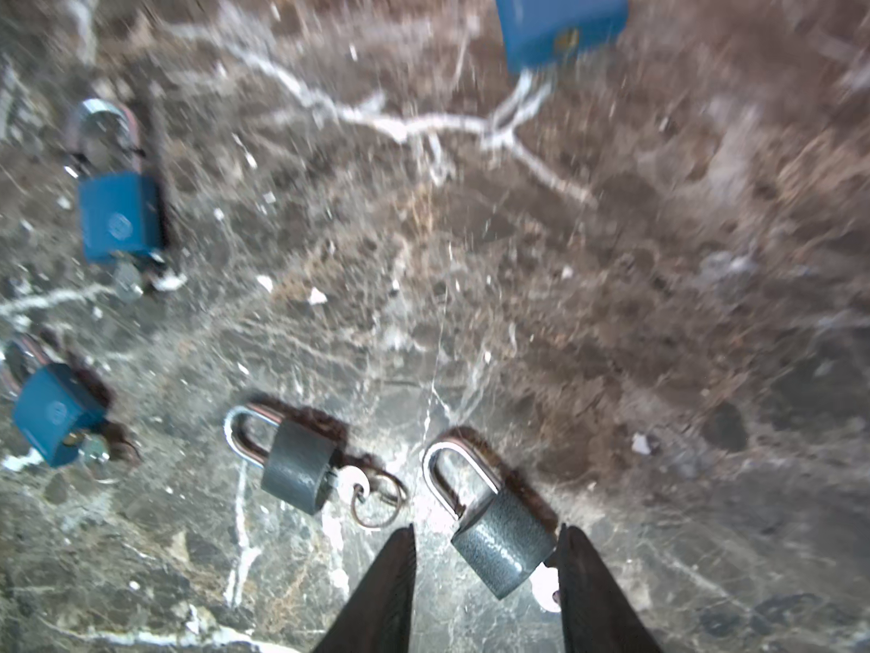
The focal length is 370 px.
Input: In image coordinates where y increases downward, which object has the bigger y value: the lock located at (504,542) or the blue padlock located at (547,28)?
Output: The lock.
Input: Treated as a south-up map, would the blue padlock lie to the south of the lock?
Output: Yes.
